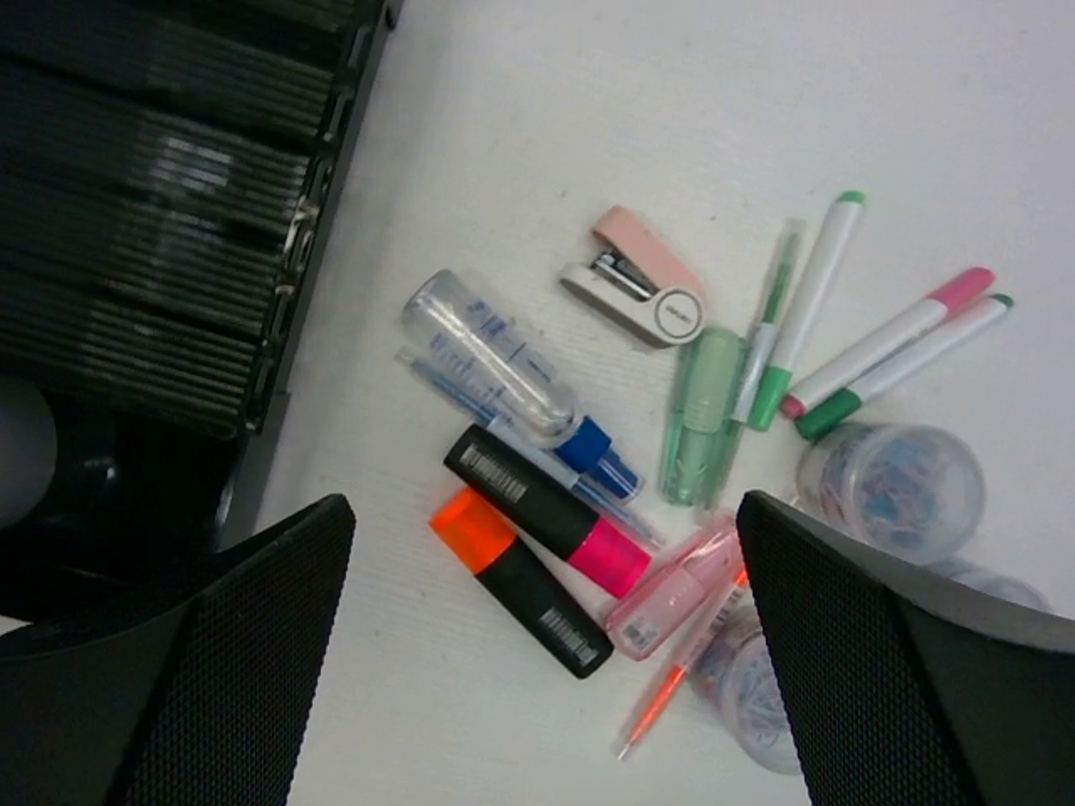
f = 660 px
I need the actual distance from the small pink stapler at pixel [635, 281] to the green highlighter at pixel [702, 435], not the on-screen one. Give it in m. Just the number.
0.078
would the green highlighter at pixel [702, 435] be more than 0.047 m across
No
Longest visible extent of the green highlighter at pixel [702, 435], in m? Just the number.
0.083
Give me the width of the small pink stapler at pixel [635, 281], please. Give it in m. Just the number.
0.054
